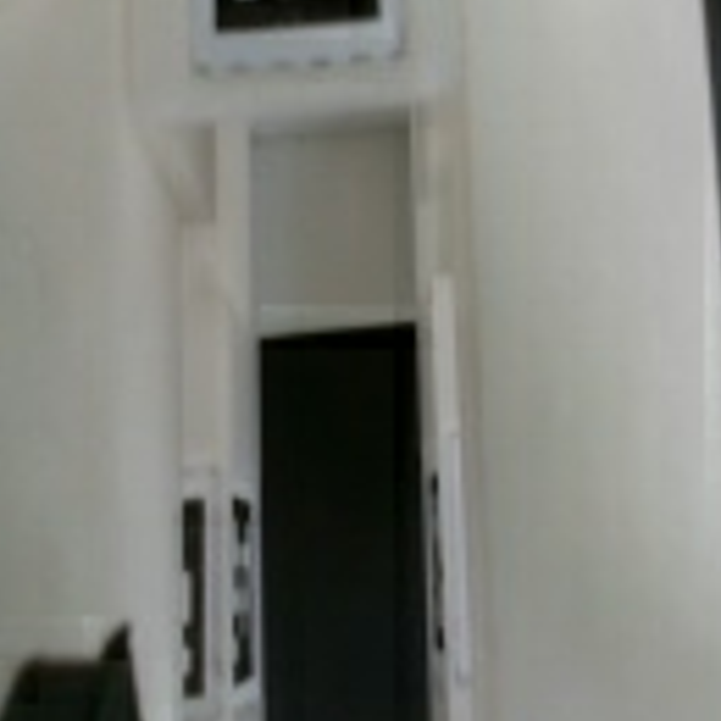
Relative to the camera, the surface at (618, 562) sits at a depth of 100 mm.
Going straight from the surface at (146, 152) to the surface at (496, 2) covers 45 mm.
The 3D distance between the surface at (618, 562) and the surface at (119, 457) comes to 59 mm.
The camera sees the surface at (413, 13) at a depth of 105 mm.
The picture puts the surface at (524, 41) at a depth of 104 mm.
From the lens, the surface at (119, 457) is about 108 mm away.
